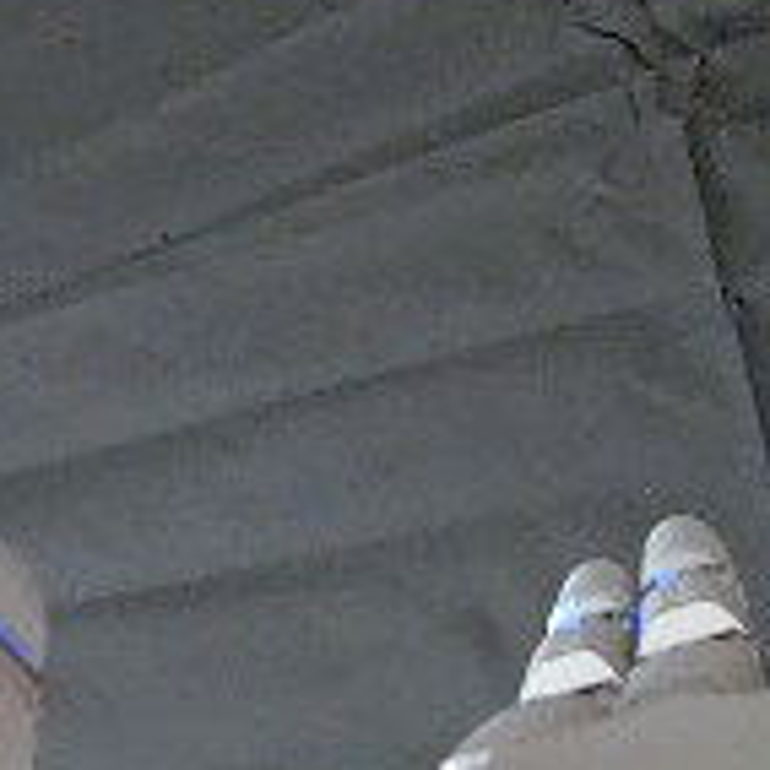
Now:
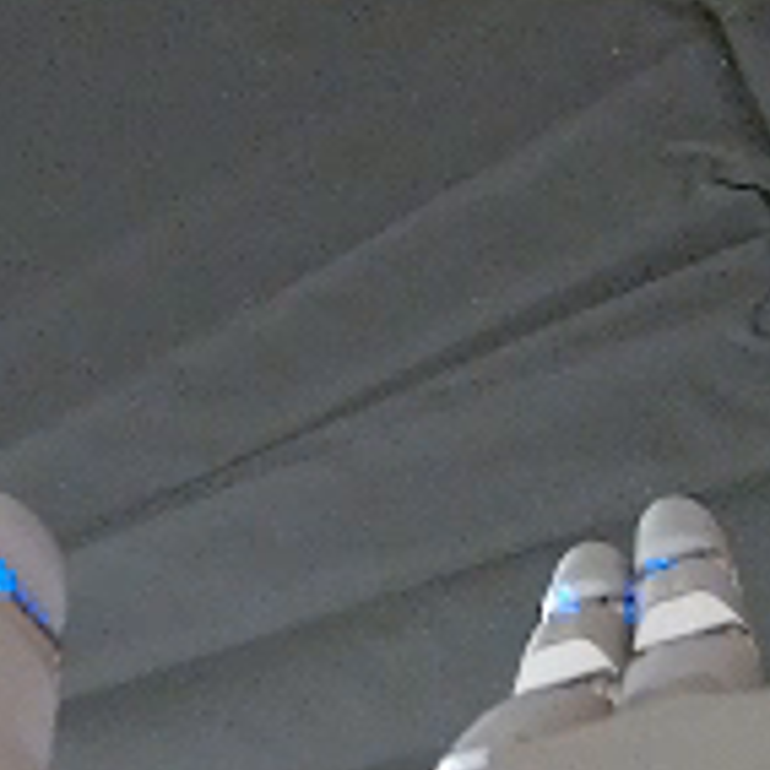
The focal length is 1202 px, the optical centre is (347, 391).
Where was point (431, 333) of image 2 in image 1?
[298, 157]
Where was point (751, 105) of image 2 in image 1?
out of view
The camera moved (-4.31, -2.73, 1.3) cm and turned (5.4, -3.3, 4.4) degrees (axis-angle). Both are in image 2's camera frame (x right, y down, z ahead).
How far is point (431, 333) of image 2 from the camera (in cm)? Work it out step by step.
Same point in image 1: (298, 157)
Lens distortion: small, but non-square pixels can throw off triangulation
Depth ≈ 69.4 cm
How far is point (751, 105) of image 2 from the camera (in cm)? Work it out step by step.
Same point in image 1: out of view, so can't triangulate
Depth ≈ 62.4 cm
